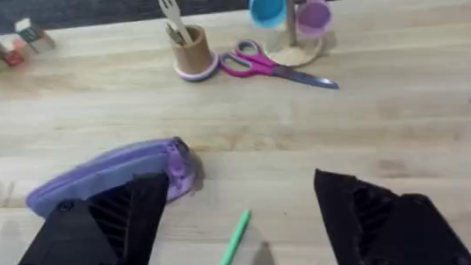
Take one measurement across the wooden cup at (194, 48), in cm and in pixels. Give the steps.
Real size ~ 5.3 cm
Endpoints: (176, 55), (206, 45)
Apparent size = sqrt((206 - 176)**2 + (55 - 45)**2) = 32 px
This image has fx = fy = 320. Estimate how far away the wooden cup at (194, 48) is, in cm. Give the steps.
Distance from the camera = focal length * real size / apparent size = 320 * 5.3 / 32 = 53.0 cm
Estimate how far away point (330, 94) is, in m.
0.496
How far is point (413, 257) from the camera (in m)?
0.110
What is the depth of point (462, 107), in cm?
44.8
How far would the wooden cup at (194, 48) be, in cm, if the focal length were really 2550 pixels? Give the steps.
Distance from the camera = focal length * real size / apparent size = 2550 * 5.3 / 32 = 422.3 cm
